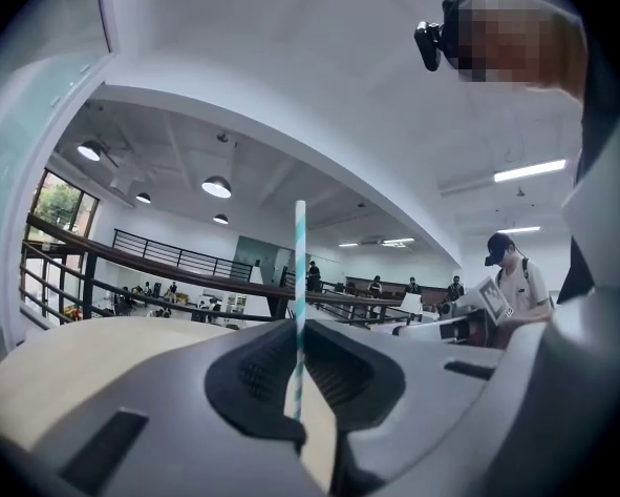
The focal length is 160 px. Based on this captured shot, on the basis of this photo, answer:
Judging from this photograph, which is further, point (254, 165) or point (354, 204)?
point (354, 204)

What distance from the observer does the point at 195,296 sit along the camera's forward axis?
6156 millimetres

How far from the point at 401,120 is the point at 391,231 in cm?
459.6

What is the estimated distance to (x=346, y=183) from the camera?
167.7 cm

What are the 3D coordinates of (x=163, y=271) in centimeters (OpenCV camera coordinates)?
(-86.3, 14.2, 71.9)

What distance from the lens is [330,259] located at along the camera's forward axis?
7.095 metres

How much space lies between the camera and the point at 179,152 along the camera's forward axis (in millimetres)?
3142

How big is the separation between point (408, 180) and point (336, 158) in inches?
67.95

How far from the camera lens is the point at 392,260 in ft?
20.504

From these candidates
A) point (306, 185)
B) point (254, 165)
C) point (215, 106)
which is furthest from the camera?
point (306, 185)

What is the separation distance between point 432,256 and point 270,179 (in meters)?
6.373

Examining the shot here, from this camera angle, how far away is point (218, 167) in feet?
13.226

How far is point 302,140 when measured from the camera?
1.210 metres

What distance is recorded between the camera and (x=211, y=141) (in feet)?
9.719

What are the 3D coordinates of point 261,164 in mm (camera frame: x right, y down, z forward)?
(-1277, -2259, 3831)

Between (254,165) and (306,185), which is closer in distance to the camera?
(254,165)

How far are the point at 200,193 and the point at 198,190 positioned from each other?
0.151 meters
